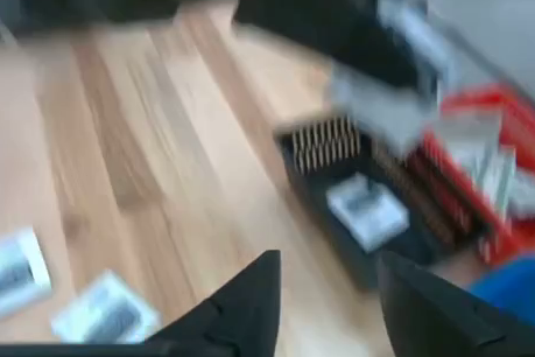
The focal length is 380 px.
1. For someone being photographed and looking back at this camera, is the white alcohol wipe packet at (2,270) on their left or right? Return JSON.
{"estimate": "right"}
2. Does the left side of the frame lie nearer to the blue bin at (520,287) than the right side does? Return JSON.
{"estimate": "no"}
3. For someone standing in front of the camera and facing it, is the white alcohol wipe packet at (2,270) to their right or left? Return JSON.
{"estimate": "right"}
